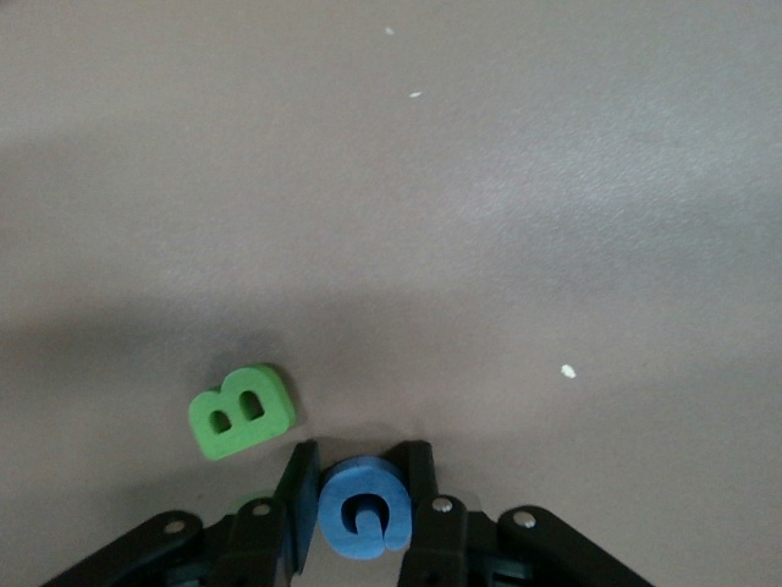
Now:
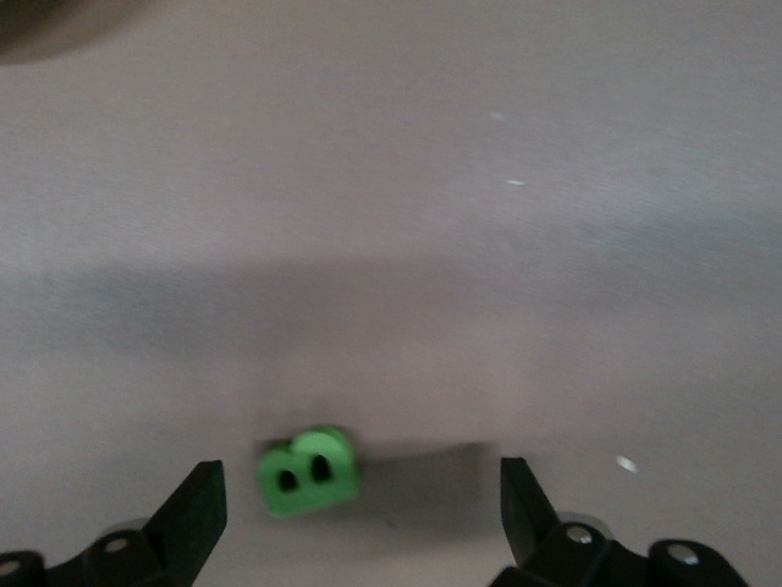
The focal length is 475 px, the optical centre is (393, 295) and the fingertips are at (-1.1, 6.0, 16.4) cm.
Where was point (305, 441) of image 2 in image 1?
[235, 377]
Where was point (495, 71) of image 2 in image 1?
out of view
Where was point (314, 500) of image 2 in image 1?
[248, 437]
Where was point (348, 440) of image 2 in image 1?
[279, 376]
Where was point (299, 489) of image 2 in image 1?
[232, 428]
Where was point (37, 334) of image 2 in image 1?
out of view
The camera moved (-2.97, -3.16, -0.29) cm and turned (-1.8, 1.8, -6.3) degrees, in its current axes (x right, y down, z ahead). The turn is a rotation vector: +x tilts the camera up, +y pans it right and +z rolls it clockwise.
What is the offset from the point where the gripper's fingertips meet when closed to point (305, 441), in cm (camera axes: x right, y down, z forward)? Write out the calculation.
Match in image 1: (235, 377)
Lens distortion: small
With the camera's turn undone = (235, 377) rotated by (1.8, -1.8, 6.3) degrees = (212, 344)
Shift in y = 344 - 441 = -97 px
Pixels from centre = 344 - 295 = 49 px
Depth = (focal length * move down - pixels from centre * move ahead) / shift = (475 * (-3.16) - 49 * (-0.29)) / (-97) = (-1501 - (-14.21)) / (-97) = -1486.79 / (-97) = 15.3 cm
Right of the camera = (x - centre x) * depth / focal length = (305 - 393) * 15.3 / 475 = -2.8 cm
Down from the camera = (y - centre y) * depth / focal length = (441 - 295) * 15.3 / 475 = 4.7 cm
Offset = (right, down, depth) - fingertips = (-2.8, 4.7, 15.3) - (-1.1, 6.0, 16.4) = (-1.7, -1.3, -1.1) cm
Would the fingertips close on that exact spot? maybe
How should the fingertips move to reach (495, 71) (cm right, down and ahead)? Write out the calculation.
Match in image 1: out of view, so can't triangulate
Depth: about 15.1 cm
Right of the camera = (x - centre x) * depth / focal length = (495 - 393) * 15.1 / 475 = 3.2 cm
Down from the camera = (y - centre y) * depth / focal length = (71 - 295) * 15.1 / 475 = -7.1 cm
Offset = (right, down, depth) - fingertips = (3.2, -7.1, 15.1) - (-1.1, 6.0, 16.4) = (4.3, -13.1, -1.3) cm
Would the fingertips close on that exact spot? no
